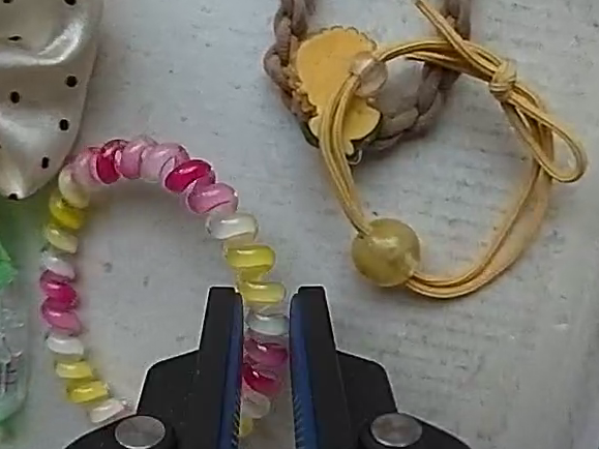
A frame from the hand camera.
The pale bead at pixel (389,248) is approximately 13 millimeters in width.
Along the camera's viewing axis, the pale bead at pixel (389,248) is 120 millimeters out.
